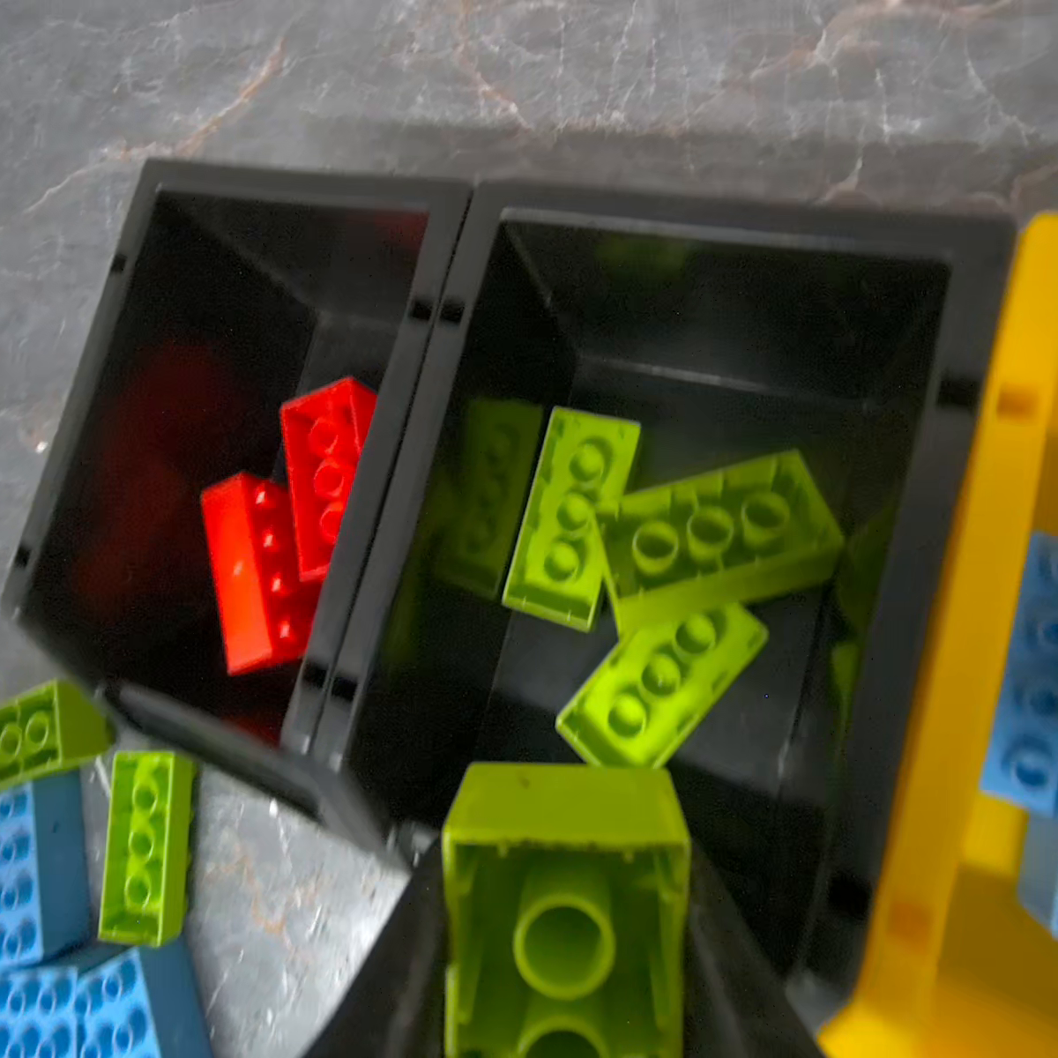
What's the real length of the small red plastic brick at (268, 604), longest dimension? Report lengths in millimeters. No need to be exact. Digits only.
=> 66
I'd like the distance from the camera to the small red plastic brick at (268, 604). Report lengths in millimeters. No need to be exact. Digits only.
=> 207
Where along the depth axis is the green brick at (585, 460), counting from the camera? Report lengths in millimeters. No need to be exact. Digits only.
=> 197
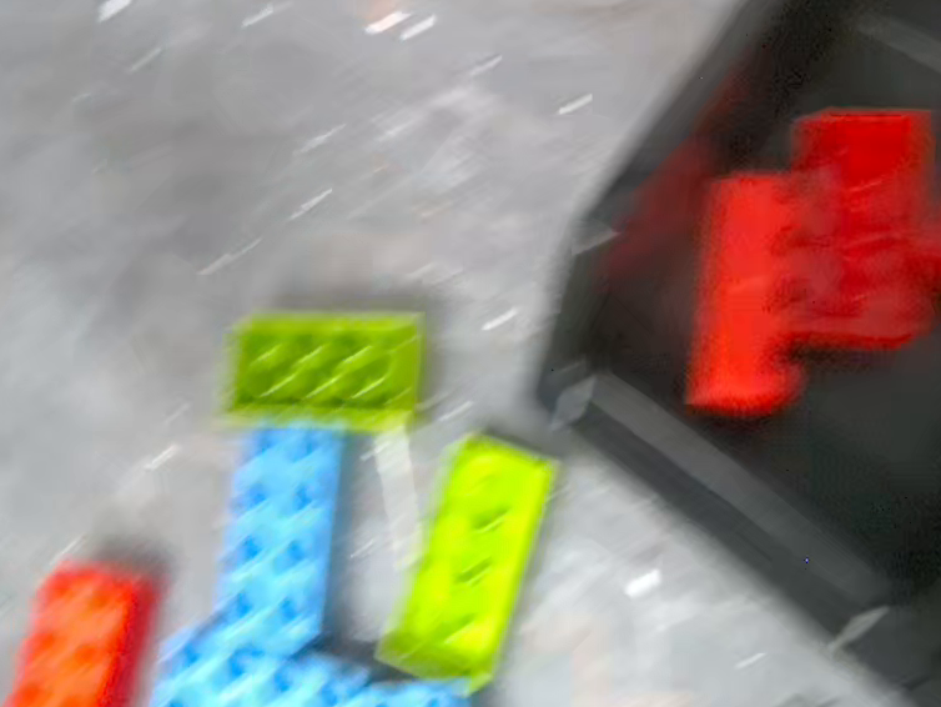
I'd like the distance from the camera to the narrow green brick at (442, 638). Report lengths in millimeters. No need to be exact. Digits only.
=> 254
